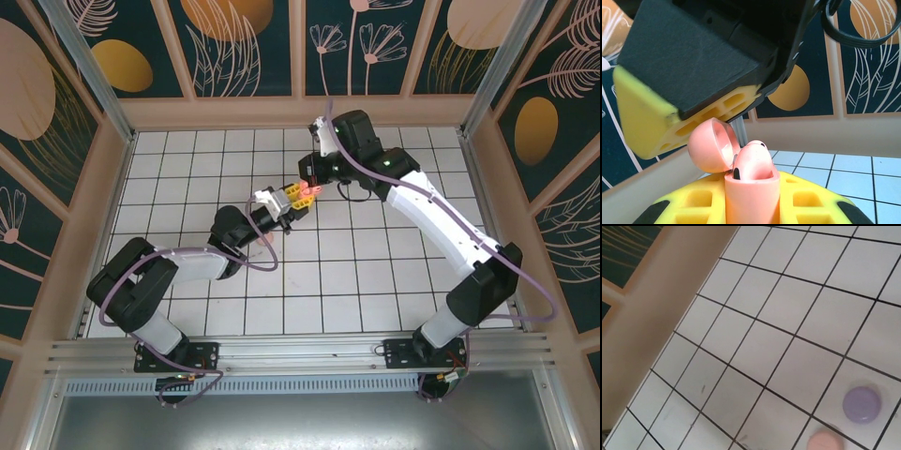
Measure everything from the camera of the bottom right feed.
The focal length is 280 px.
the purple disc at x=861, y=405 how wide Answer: 5.2 cm
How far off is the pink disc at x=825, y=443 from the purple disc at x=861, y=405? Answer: 6.9 cm
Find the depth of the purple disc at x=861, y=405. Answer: 36.5 cm
